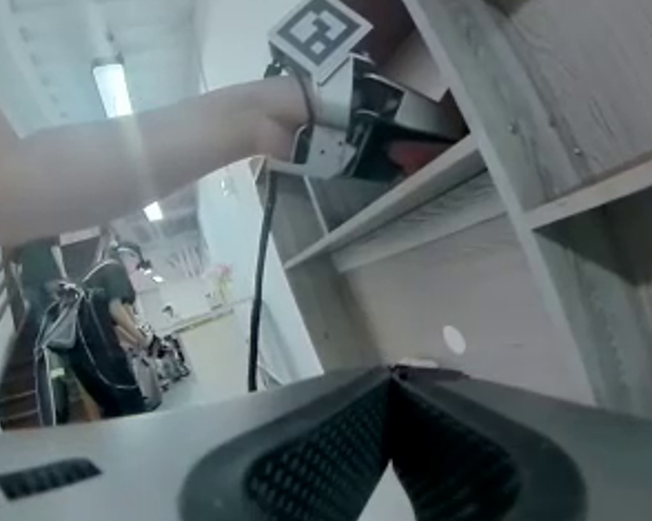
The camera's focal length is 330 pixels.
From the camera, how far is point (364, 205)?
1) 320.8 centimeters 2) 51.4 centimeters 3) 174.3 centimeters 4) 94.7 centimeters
2) 51.4 centimeters
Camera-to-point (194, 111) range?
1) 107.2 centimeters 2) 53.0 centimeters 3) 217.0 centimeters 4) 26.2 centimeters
4) 26.2 centimeters
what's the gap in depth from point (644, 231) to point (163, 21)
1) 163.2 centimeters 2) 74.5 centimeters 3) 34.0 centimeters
1) 163.2 centimeters
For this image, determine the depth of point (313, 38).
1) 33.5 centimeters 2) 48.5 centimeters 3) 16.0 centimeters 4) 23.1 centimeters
4) 23.1 centimeters
